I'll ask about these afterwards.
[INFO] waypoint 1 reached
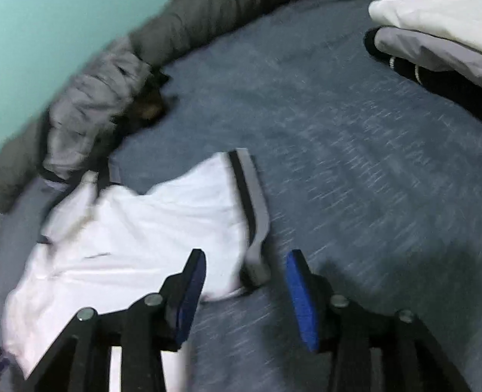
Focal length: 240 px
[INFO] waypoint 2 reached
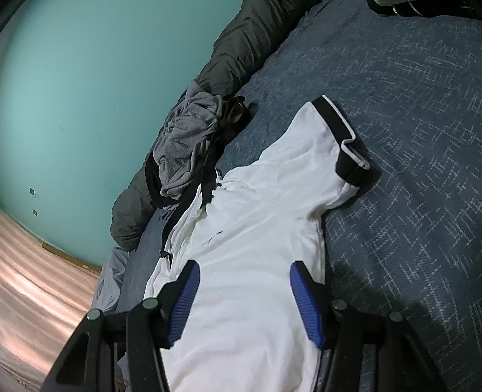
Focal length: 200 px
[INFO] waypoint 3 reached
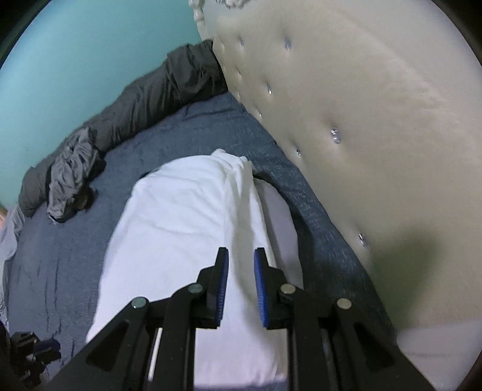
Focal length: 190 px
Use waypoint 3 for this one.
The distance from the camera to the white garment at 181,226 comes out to 20.7 cm.
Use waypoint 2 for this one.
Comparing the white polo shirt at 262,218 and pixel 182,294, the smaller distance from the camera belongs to pixel 182,294.
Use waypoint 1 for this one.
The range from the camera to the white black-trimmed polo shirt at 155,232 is 22.9 cm.
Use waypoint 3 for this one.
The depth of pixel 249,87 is 37.4 cm.
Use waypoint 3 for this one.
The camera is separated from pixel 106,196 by 52.1 cm.
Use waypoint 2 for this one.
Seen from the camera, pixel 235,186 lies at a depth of 28.6 cm.
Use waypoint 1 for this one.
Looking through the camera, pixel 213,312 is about 16.7 cm away.
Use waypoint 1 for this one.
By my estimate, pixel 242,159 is 22.3 cm from the camera.
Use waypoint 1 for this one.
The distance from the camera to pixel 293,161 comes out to 21.8 cm.
